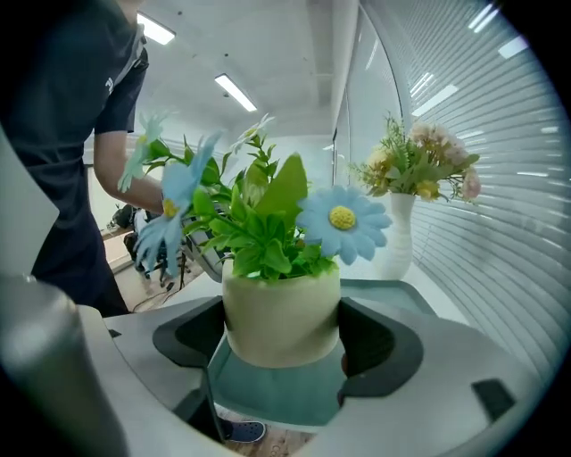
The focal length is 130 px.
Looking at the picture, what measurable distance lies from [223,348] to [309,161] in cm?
330.5

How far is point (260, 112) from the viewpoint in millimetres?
2739

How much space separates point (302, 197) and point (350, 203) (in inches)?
1.25

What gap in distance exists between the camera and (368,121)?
0.71 m

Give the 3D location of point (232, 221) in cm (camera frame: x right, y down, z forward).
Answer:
(-3.3, -0.6, 8.0)

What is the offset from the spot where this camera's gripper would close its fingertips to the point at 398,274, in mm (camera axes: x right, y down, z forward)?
(250, 42, 130)

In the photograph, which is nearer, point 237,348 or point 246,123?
point 237,348

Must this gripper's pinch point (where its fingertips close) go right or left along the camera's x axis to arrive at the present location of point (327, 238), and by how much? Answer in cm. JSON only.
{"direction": "right", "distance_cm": 2.9}

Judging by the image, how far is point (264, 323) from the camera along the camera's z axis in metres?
0.07

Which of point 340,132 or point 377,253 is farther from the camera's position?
point 340,132

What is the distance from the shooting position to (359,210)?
0.08 m

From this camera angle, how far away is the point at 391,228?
244mm

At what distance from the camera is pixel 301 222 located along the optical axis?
0.07 m

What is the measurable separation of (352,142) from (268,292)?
5.181ft

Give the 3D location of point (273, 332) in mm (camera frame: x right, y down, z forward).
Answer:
(-8, 66, 75)

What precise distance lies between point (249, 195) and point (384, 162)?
0.26m

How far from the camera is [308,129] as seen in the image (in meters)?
2.69

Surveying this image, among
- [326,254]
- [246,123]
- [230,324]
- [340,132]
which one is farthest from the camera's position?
[246,123]

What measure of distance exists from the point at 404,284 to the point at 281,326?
0.975ft

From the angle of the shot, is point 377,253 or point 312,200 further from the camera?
point 377,253

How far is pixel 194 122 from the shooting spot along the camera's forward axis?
6.644ft

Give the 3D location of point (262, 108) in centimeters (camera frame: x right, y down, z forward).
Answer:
(-56.2, -294.7, 258.0)

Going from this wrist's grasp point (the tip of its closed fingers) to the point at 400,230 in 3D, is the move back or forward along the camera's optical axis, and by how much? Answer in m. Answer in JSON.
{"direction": "forward", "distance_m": 0.123}

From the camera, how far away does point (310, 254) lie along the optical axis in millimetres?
86

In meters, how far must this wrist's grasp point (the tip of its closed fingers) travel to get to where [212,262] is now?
0.07

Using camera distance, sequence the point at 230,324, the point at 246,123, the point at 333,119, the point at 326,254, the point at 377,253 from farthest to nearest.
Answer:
the point at 246,123, the point at 333,119, the point at 377,253, the point at 230,324, the point at 326,254

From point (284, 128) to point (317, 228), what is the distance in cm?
363.1
